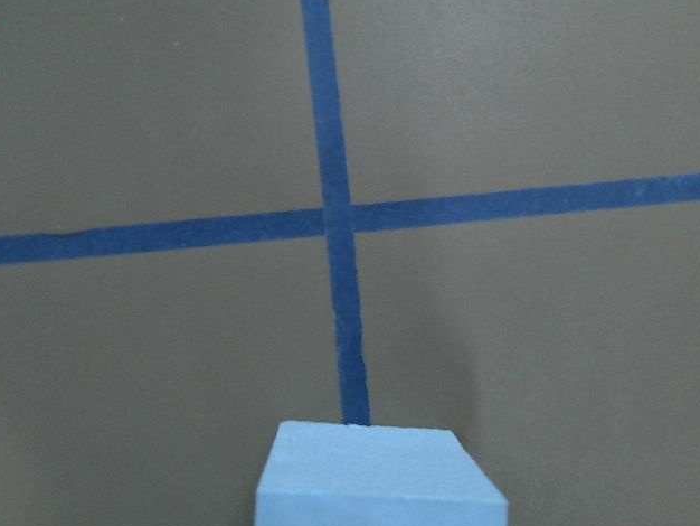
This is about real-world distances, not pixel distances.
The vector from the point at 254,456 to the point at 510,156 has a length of 0.14 m.
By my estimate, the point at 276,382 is 0.18 m from the camera.
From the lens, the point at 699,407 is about 0.18 m away.
